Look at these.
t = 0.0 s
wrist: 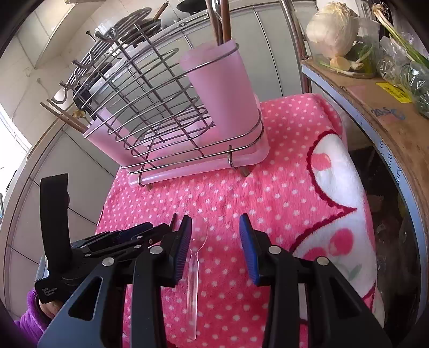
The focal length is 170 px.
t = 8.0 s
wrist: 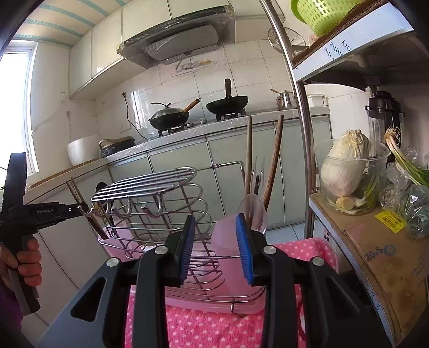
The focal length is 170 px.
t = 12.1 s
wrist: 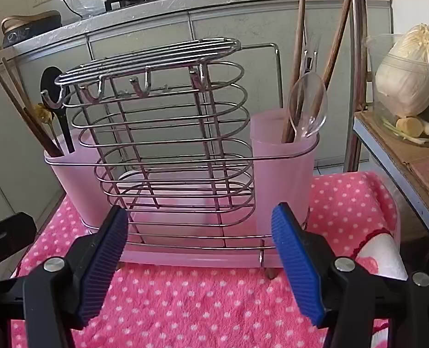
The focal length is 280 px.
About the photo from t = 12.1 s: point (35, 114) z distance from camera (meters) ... 0.252
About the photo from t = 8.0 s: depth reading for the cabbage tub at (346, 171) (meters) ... 0.285
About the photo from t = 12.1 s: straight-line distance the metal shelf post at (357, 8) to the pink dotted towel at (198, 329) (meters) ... 0.574
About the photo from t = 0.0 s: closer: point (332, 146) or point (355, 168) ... point (355, 168)
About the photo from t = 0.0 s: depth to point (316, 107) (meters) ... 0.230
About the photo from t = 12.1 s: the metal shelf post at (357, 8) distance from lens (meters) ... 0.424
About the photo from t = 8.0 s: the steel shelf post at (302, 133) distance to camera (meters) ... 0.431
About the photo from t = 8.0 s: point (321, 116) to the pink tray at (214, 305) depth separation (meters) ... 0.596
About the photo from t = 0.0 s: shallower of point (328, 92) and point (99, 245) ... point (99, 245)
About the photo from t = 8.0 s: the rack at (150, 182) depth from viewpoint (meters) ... 0.172
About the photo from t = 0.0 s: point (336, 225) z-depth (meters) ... 0.137
